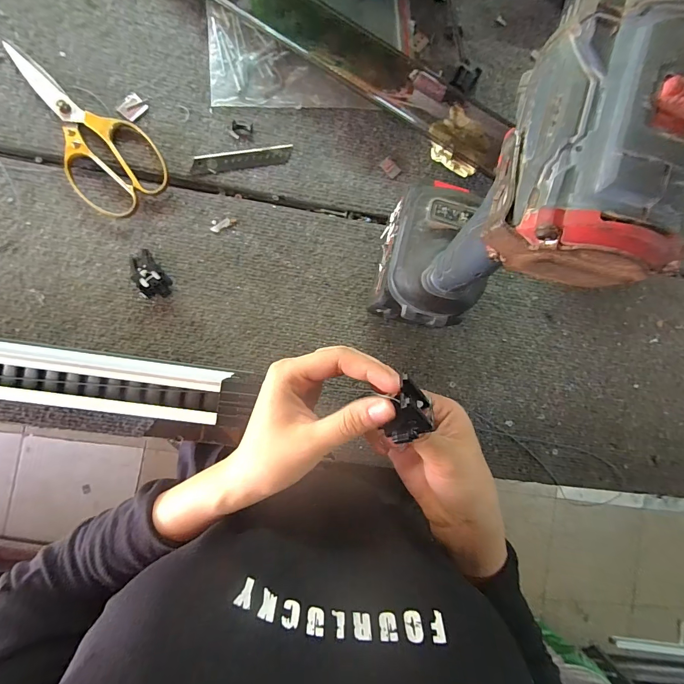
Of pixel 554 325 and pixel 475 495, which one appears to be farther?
pixel 554 325

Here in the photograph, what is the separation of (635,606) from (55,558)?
6.417 feet

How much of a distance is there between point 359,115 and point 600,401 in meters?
0.42

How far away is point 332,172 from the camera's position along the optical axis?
38.3cm

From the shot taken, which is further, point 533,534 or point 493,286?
point 533,534

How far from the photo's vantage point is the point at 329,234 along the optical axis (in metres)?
0.38

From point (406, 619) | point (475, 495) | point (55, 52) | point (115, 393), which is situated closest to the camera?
point (406, 619)

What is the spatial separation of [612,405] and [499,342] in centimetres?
15.5

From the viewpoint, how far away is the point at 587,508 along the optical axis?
1.43m

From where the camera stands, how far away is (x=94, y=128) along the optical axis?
0.35 metres

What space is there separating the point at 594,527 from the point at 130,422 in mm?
1748

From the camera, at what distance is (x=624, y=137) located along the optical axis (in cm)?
10.0

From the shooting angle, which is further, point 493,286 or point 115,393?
point 493,286

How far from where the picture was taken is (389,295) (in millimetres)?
297

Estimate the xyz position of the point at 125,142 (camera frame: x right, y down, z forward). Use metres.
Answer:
(-0.212, -0.195, 0.357)

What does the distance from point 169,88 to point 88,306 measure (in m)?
0.23

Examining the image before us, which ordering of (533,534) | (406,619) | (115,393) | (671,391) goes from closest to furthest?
(406,619), (115,393), (671,391), (533,534)

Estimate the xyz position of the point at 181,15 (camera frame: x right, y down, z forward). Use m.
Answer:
(-0.164, -0.333, 0.371)

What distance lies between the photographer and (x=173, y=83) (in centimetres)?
36.6

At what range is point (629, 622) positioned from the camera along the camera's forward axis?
1.39m

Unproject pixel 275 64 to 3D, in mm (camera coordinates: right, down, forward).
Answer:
(-69, -287, 375)

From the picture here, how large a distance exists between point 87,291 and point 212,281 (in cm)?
11.9

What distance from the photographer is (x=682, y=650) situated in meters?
1.38
